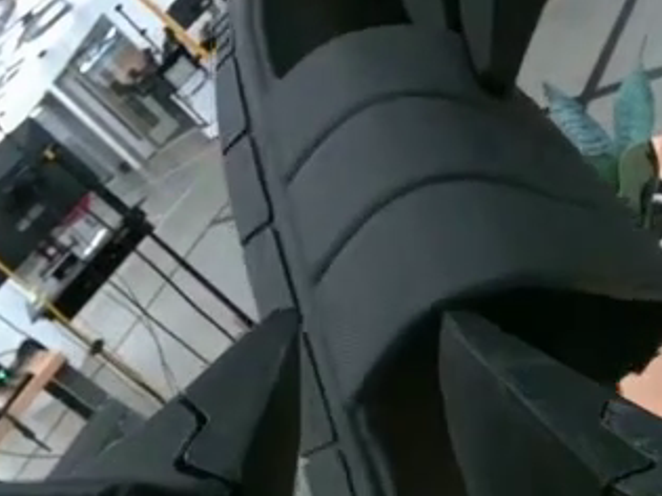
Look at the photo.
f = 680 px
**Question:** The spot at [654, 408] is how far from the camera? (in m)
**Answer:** approx. 0.607 m

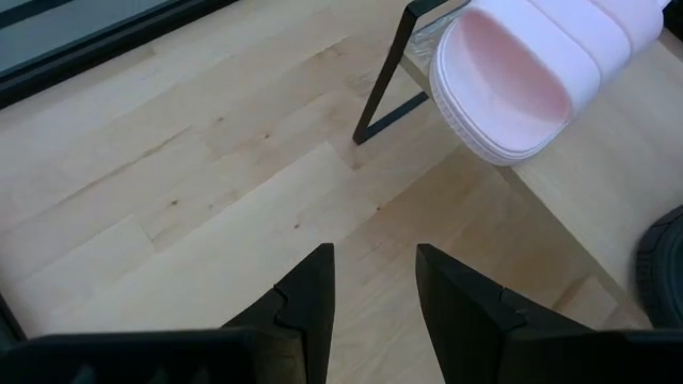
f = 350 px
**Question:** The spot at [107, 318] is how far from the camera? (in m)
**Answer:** approx. 0.288 m

